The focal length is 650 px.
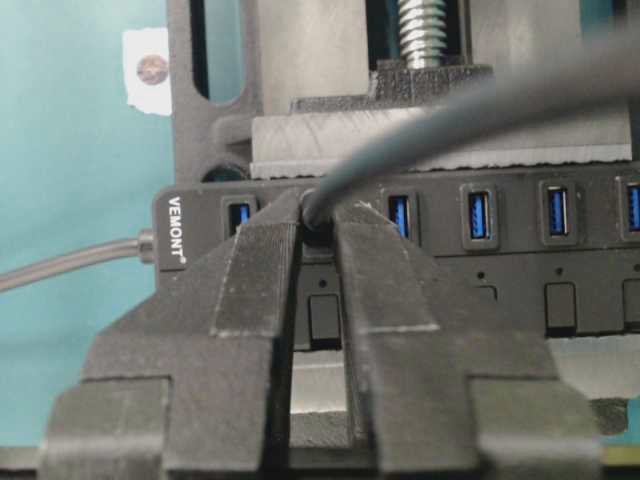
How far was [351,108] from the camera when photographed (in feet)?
0.570

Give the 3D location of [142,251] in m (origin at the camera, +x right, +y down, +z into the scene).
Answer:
(-0.048, 0.001, 0.178)

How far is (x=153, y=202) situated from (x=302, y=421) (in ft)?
0.244

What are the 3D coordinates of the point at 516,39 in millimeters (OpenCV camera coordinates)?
(61, -63, 196)

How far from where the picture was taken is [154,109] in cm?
22.7

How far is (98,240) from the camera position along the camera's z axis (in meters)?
0.229

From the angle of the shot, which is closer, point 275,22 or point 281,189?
point 281,189

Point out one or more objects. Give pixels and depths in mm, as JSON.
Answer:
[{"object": "fixed hub", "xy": [520, 251], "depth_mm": 170}]

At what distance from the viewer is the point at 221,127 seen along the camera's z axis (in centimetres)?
21.4

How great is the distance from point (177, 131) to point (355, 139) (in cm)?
7.3

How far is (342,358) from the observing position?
171 millimetres

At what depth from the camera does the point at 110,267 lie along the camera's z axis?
0.229m

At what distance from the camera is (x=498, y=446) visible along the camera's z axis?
7.4cm

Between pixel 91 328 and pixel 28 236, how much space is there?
0.039 meters

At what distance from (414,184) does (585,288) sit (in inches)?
2.07

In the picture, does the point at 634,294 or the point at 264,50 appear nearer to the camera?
the point at 634,294

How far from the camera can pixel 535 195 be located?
0.170 meters

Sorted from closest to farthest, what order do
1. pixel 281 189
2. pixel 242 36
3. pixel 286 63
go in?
pixel 281 189, pixel 286 63, pixel 242 36
